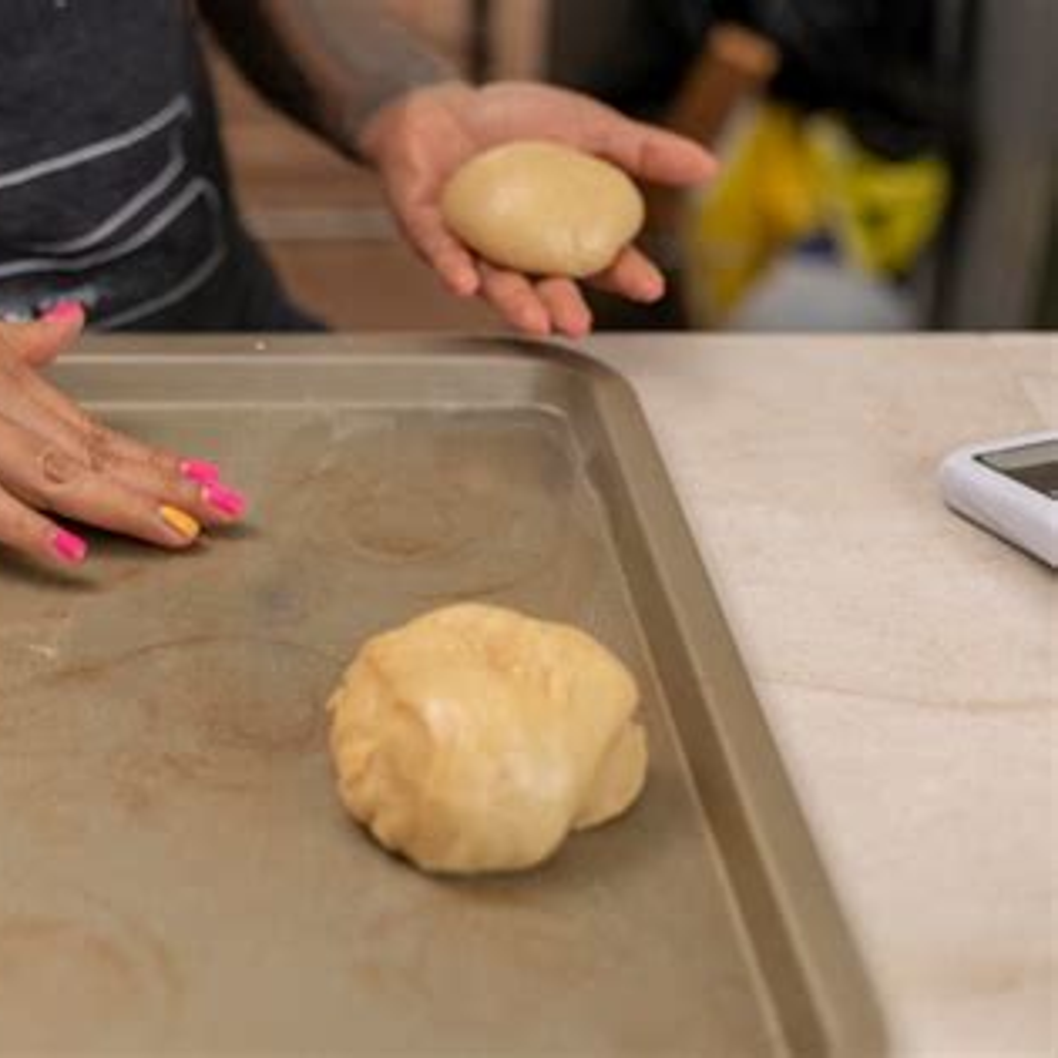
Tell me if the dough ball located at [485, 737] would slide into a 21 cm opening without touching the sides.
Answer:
Yes.
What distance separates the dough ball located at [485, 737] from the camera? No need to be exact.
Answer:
Maybe 105 cm.
